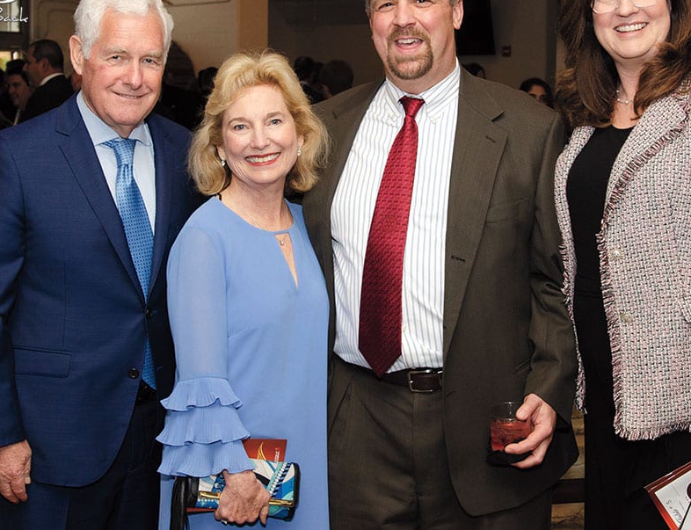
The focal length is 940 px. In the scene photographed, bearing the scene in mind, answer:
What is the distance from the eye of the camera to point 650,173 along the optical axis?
2025 mm

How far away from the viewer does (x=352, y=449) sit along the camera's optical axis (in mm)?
2343

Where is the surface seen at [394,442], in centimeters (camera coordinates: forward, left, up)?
(229, -12, -43)

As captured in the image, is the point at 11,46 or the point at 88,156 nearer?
the point at 88,156

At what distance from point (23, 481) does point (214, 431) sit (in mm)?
507

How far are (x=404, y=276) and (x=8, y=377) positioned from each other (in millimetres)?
943

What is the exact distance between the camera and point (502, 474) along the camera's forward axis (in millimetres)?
2274

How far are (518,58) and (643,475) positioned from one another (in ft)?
32.4

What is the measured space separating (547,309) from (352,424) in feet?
1.83

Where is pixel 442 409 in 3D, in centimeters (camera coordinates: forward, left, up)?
(225, -23, -34)

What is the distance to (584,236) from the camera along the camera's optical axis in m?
2.17

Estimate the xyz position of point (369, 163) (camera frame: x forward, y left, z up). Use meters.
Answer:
(2.38, -0.06, 0.26)

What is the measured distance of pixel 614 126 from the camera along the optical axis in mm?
2211

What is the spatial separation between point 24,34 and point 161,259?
25.5ft

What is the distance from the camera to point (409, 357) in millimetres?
2261

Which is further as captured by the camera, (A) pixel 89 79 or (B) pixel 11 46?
(B) pixel 11 46

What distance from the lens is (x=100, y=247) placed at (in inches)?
85.7

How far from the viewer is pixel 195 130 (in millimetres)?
2456

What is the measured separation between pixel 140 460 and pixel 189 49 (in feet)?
24.5

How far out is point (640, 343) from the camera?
6.76ft

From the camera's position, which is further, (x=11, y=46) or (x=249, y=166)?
(x=11, y=46)
